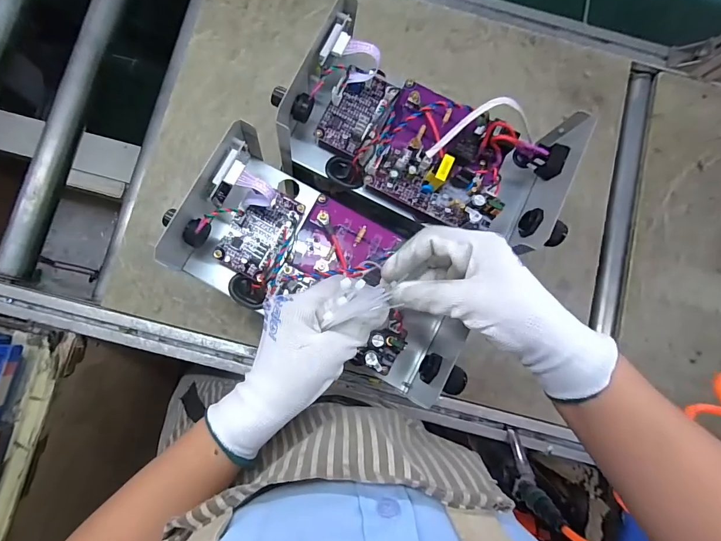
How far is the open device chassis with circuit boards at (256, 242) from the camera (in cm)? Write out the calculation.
Opposite edges: (192, 186), (466, 339)
Physical size ≈ 31.8 cm
Size in the image = √((466 - 192)² + (339 - 186)²) = 314 px
Focal length ≈ 380 px
Depth = focal length × physical size / size in the image = 380 × 31.8 / 314 = 38.5 cm
